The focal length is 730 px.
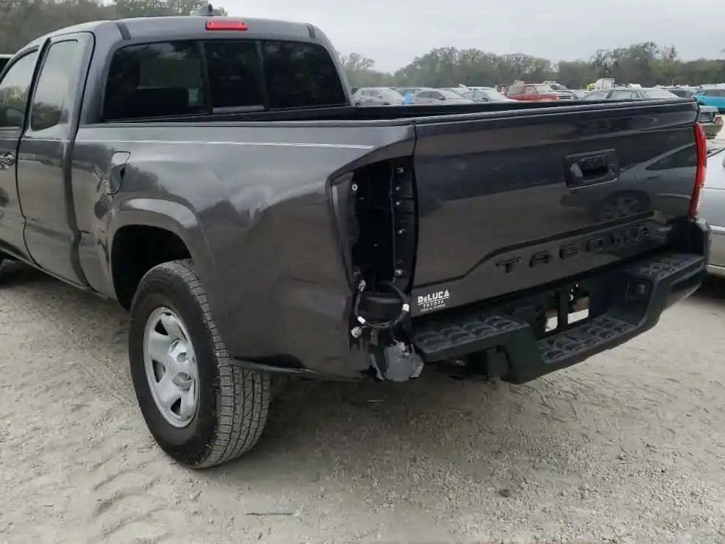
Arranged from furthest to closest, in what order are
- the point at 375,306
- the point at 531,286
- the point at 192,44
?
1. the point at 192,44
2. the point at 531,286
3. the point at 375,306

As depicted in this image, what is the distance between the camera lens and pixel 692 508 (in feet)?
9.34

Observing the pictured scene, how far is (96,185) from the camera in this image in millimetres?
3457

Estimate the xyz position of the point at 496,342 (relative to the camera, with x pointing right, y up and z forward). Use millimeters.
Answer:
(447, -235, 2436)

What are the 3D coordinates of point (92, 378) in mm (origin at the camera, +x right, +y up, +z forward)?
(-1517, -596, 4112)

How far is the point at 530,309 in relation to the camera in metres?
2.79

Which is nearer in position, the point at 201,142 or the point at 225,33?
the point at 201,142

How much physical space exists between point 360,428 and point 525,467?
79 cm

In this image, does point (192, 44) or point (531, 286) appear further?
point (192, 44)

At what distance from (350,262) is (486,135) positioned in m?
0.64

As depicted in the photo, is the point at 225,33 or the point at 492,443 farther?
the point at 225,33

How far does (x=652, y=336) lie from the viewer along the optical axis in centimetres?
480

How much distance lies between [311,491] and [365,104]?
2.73 meters

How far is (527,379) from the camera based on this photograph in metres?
2.66

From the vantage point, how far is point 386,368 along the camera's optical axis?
2.29 meters

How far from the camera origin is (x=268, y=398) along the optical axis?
2934mm

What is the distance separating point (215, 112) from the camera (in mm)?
4075

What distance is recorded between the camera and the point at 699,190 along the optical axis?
345 cm

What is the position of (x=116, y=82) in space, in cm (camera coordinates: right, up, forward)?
(-128, 98, 373)

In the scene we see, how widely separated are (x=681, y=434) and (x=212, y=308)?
7.44 ft

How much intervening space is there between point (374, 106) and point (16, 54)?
2426 millimetres

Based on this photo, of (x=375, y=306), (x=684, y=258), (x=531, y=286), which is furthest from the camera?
(x=684, y=258)

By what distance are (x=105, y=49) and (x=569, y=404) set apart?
299 centimetres
